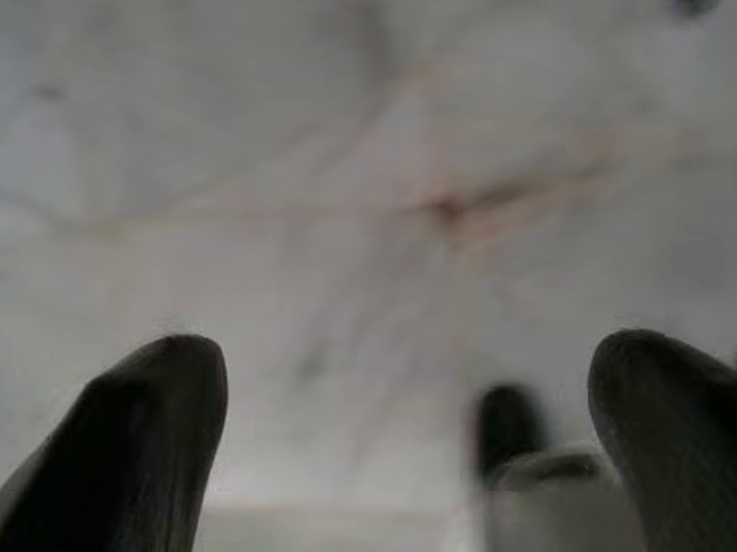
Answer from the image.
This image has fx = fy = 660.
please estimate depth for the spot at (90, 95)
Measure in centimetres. 77.2 cm
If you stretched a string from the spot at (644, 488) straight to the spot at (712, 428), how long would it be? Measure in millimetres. 19 mm
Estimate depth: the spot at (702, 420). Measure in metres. 0.072 m
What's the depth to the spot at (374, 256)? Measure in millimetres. 683 mm
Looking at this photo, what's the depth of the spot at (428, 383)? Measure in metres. 0.661 m
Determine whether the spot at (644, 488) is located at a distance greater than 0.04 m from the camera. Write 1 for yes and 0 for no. 1
